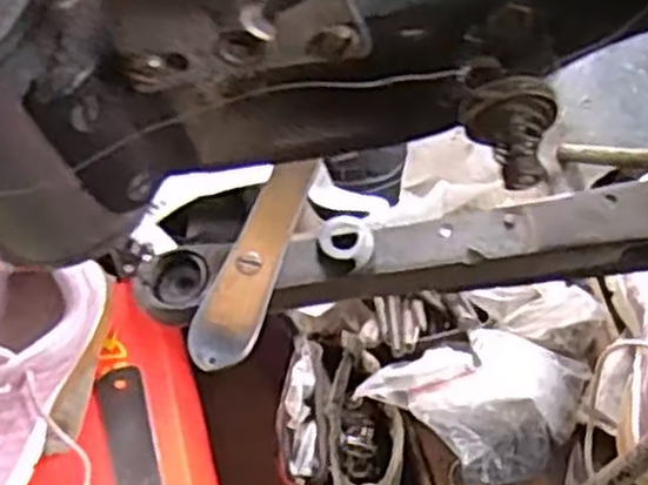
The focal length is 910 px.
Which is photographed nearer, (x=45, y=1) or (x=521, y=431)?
(x=45, y=1)

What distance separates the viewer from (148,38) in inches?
7.79

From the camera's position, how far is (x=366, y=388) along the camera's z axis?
0.617 metres

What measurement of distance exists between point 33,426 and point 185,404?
3.88 inches

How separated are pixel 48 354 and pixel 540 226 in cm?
34.8

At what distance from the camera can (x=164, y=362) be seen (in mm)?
636

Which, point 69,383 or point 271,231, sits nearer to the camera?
point 271,231

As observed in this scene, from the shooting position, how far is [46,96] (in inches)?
8.00

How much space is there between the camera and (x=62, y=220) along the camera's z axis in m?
0.241

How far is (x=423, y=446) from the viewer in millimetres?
635

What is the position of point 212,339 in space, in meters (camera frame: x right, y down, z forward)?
(-0.037, 0.033, 0.316)

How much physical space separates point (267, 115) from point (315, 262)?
0.089 metres

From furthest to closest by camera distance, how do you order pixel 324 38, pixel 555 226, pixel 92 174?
pixel 555 226
pixel 92 174
pixel 324 38

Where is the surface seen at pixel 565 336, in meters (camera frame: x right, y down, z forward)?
(0.170, 0.066, 0.626)

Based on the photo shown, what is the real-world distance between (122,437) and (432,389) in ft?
0.679

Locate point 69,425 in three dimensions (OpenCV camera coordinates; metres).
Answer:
(-0.165, 0.122, 0.622)

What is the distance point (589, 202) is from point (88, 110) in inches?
7.07

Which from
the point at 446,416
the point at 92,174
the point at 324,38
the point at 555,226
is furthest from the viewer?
the point at 446,416

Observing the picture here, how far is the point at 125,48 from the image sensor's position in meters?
0.200

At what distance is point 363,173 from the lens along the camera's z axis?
0.683m

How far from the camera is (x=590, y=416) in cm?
61.0

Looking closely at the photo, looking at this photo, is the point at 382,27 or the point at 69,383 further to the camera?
the point at 69,383

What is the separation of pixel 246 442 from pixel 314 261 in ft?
1.379
